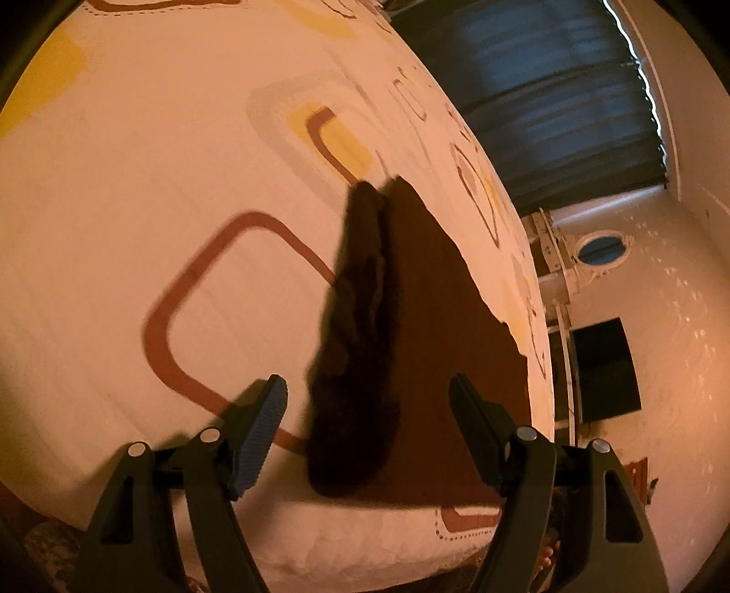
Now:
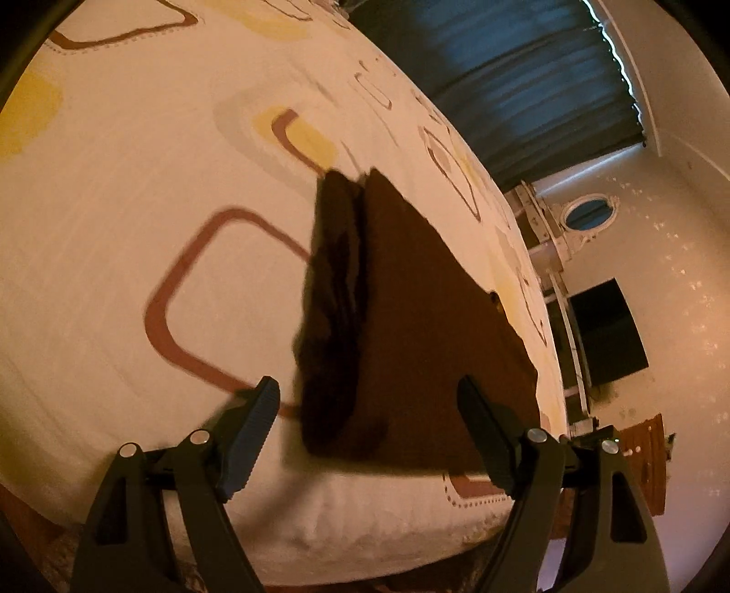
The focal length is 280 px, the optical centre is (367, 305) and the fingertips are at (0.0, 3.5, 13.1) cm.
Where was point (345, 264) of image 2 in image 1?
[369, 289]
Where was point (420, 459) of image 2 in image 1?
[417, 495]
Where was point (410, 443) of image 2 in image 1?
[411, 480]
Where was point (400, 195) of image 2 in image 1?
[428, 214]
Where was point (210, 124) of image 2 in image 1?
[242, 115]
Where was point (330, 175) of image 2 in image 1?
[361, 186]
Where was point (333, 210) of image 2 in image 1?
[362, 226]
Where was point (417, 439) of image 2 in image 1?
[418, 477]
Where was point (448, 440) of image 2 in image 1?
[446, 477]
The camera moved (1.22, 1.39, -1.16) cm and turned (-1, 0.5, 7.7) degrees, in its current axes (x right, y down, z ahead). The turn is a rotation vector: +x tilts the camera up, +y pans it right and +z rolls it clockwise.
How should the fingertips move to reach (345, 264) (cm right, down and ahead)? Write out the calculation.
Match in image 1: (369, 289)
Lens distortion: small
Without the rotation = (369, 289) rotated by (1, -0.5, -7.7) degrees = (364, 284)
Parallax in y = 284 - 264 = 20 px
Pixels from centre = 284 - 305 = -21 px
Depth = (focal length × move down - pixels from centre × move ahead) / parallax = (280 × 1.39 - (-21) × (-1.16)) / 20 = (389.2 - 24.36) / 20 = 364.84 / 20 = 18.2 cm
Right of the camera = (x - centre x) × depth / focal length = (345 - 367) × 18.2 / 280 = -1.4 cm
Down from the camera = (y - centre y) × depth / focal length = (264 - 305) × 18.2 / 280 = -2.7 cm
From the fingertips = (right, down, depth) - fingertips = (-1.4, -2.7, 18.2) - (0.0, 3.5, 13.1) = (-1.4, -6.2, 5.1) cm
Between the fingers? no
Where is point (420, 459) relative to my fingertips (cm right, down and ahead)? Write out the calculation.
Match in image 1: (417, 495)
Lens distortion: too large to triangulate
Estimated depth ≈ 17.0 cm
Right of the camera ≈ 3.7 cm
Down from the camera ≈ 10.6 cm
From the fingertips = (right, down, depth) - fingertips = (3.7, 10.6, 17.0) - (0.0, 3.5, 13.1) = (3.7, 7.1, 3.9) cm
Between the fingers? no
